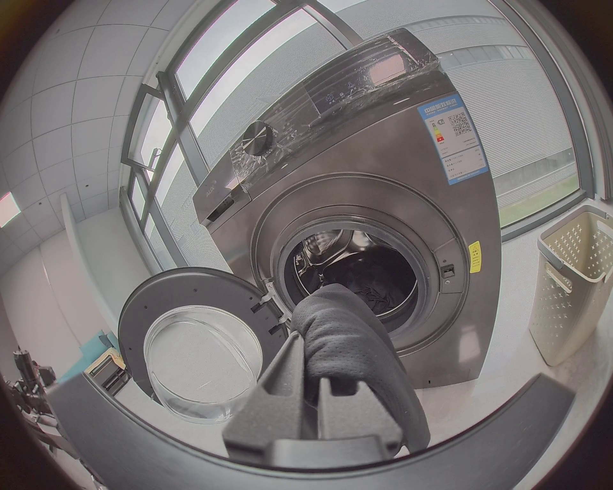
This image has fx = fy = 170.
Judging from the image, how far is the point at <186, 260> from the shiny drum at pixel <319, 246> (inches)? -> ~92.0 in.
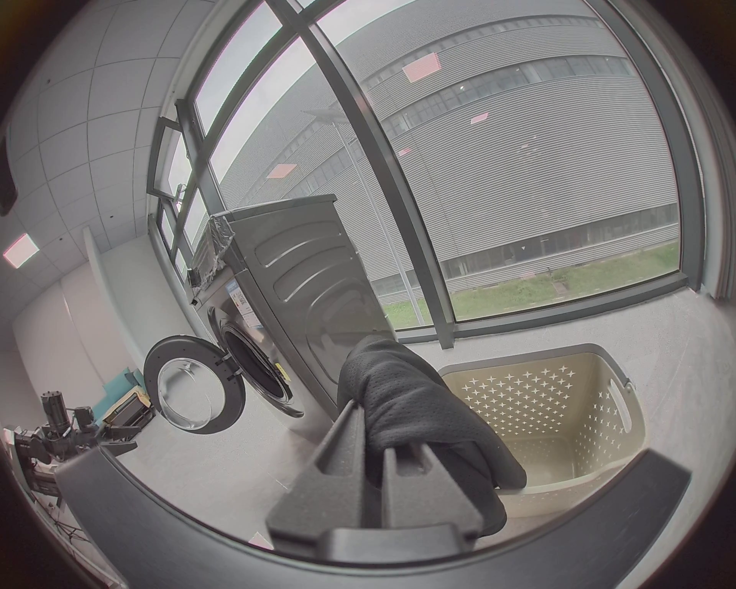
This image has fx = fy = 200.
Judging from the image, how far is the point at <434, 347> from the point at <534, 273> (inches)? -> ~24.6 in.
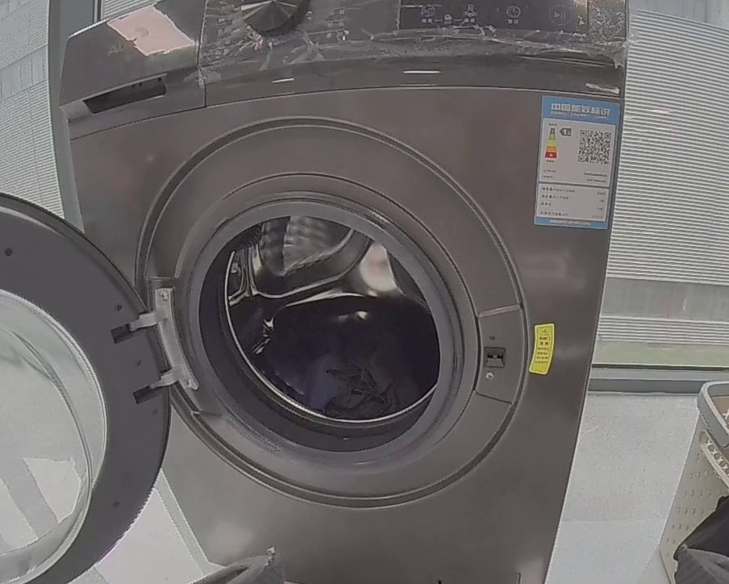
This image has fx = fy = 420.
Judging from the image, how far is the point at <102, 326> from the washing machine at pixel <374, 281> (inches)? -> ~16.0 in.
